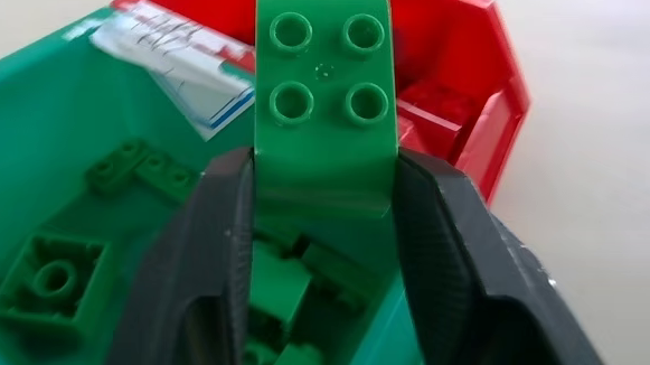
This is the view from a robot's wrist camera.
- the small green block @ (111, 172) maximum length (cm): 3
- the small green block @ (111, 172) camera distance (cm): 20
